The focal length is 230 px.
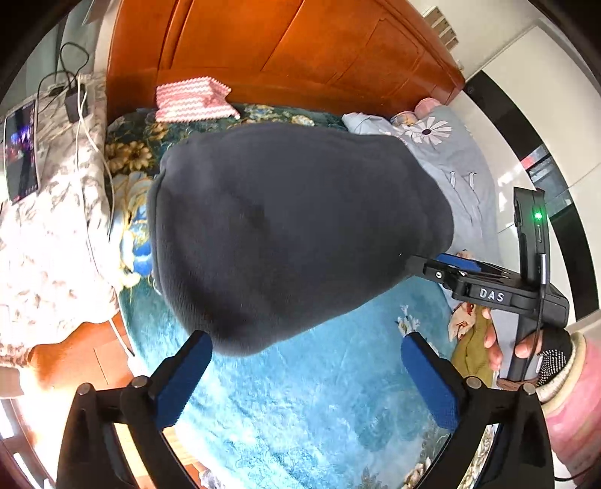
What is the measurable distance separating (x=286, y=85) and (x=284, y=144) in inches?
22.16

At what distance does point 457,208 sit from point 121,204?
42.38 inches

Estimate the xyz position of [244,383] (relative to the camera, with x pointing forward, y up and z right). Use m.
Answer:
(0.295, -0.181, -0.086)

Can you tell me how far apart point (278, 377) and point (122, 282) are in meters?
0.280

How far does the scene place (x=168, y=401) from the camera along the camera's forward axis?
6.0cm

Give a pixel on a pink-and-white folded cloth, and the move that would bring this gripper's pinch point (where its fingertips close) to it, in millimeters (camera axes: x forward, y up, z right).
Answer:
[191, 100], offset (274, 415, -267)

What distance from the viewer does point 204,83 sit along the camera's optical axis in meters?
0.414

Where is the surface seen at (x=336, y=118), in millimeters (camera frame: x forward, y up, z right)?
(765, 544, 129)

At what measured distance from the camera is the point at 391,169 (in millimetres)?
269

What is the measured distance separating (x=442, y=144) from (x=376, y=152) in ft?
2.760

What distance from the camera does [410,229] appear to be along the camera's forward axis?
0.249m

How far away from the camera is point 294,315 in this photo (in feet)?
0.509

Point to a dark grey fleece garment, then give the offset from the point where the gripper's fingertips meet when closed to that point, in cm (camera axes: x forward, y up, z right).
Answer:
(292, 226), offset (4.6, 6.1, -0.8)

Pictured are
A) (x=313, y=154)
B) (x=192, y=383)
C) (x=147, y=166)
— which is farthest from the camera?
(x=147, y=166)

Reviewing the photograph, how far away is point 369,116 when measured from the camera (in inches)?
27.69

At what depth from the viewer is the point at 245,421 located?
269 millimetres

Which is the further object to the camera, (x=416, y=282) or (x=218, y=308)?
(x=416, y=282)

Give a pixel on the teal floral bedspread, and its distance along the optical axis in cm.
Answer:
(301, 406), 31.8 cm

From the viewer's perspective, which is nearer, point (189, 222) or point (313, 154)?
point (189, 222)

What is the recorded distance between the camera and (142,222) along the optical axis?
305 mm

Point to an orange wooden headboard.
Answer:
(301, 49)
